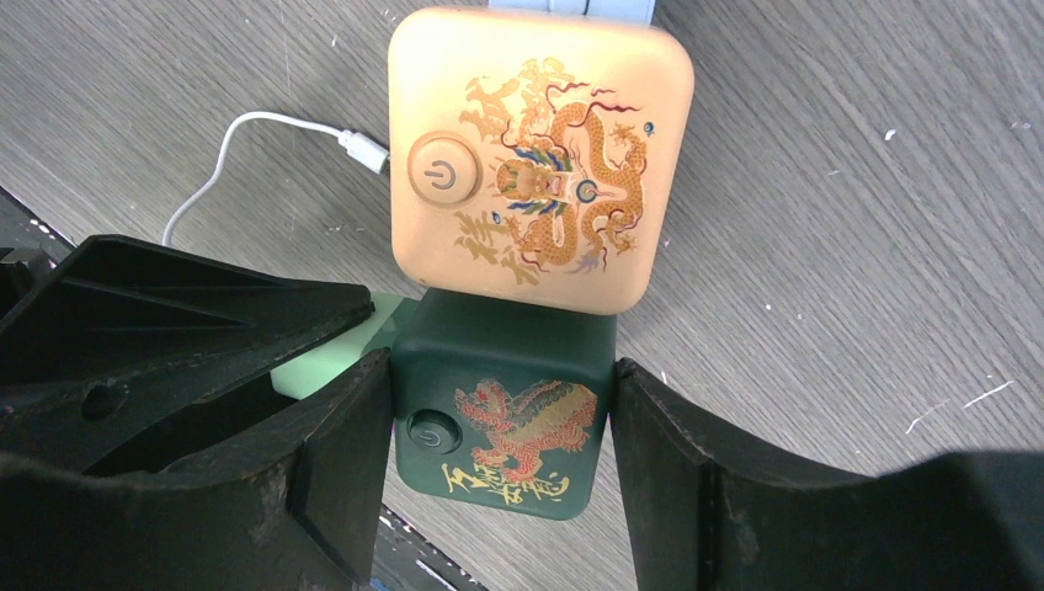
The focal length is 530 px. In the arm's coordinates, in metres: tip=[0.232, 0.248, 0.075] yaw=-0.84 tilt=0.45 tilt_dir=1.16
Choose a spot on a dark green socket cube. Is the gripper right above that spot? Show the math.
Dark green socket cube: at (501, 363)
Going straight down, the gripper lands at: (504, 366)
Offset right in the image ≈ 0.002 m
Offset up in the image ≈ 0.013 m
Image right, in the arm's axes = (cos(yaw), sin(yaw)) = (cos(-0.84), sin(-0.84)) = (0.667, -0.745)
Image up, in the arm's axes = (-sin(yaw), cos(yaw)) = (0.745, 0.667)
Move = offset right × image right + offset up × image up = 0.002 × (0.667, -0.745) + 0.013 × (0.745, 0.667) = (0.011, 0.007) m
Goal = tip + move = (0.232, 0.248) + (0.011, 0.007) = (0.243, 0.255) m
Distance to move = √(0.011² + 0.007²) = 0.013 m
Lined up (within 0.02 m)? 0.013 < 0.02, so yes
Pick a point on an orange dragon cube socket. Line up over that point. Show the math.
Orange dragon cube socket: at (542, 99)
Going straight down, the gripper lands at: (504, 366)
Offset right in the image ≈ 0.012 m
Offset up in the image ≈ 0.073 m
Image right, in the arm's axes = (cos(yaw), sin(yaw)) = (cos(-0.84), sin(-0.84)) = (0.667, -0.745)
Image up, in the arm's axes = (-sin(yaw), cos(yaw)) = (0.745, 0.667)
Move = offset right × image right + offset up × image up = 0.012 × (0.667, -0.745) + 0.073 × (0.745, 0.667) = (0.062, 0.040) m
Goal = tip + move = (0.232, 0.248) + (0.062, 0.040) = (0.294, 0.288) m
Distance to move = √(0.062² + 0.040²) = 0.074 m
Lined up to begin with (within 0.02 m)? 0.074 ≥ 0.02, so no
